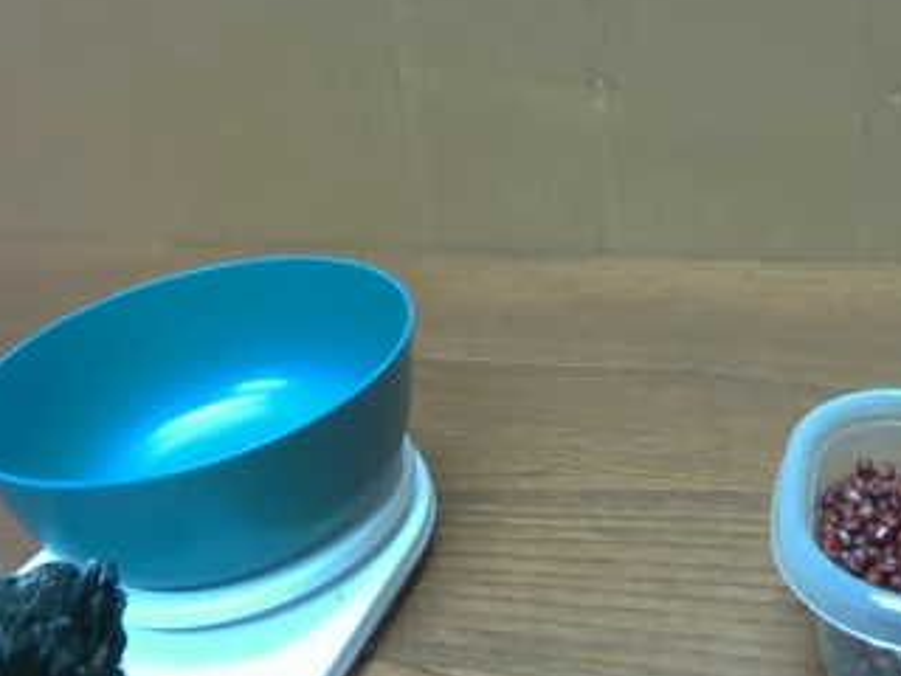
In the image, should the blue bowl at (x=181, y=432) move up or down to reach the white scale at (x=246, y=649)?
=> Down.
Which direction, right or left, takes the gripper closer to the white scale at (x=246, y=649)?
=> Left.
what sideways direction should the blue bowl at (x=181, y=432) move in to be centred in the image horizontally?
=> Right.
